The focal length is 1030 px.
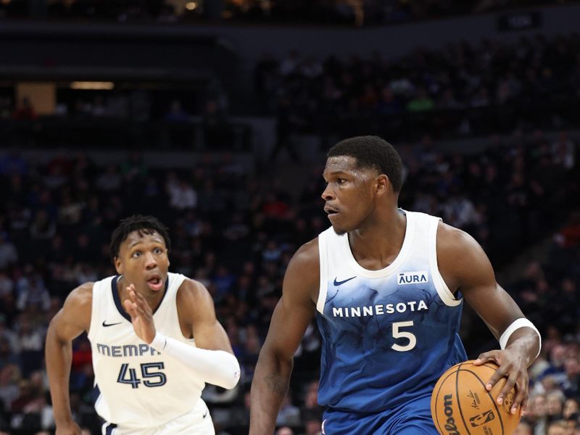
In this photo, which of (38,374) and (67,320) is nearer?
(67,320)

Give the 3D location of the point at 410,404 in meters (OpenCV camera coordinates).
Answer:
(0.53, 0.81, 4.48)

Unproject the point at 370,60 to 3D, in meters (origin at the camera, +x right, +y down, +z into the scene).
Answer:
(1.84, -3.60, 23.55)

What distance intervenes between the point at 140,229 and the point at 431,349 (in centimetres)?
206

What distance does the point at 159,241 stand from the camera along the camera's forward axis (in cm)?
587

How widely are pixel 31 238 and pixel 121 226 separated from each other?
11828mm

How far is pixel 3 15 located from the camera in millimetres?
23094

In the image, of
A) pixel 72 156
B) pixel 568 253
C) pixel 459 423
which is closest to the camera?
pixel 459 423

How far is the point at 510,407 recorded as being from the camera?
13.3 feet

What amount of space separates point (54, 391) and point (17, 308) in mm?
9657

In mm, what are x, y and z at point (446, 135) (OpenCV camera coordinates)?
(3143, -1648, 20547)

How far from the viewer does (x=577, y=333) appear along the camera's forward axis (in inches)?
502

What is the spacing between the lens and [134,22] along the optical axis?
78.0 feet

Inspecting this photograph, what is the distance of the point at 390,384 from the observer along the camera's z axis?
455cm

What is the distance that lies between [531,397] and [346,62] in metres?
14.6

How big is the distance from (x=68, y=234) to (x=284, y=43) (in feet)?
29.7

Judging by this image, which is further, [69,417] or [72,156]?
[72,156]

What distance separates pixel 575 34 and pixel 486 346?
8.91 metres

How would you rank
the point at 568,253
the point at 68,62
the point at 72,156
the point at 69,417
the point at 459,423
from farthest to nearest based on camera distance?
the point at 68,62
the point at 72,156
the point at 568,253
the point at 69,417
the point at 459,423

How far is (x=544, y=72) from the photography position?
65.1ft

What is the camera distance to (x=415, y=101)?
2134cm

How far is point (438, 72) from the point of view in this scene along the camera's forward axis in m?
22.1

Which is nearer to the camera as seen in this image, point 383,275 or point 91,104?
point 383,275
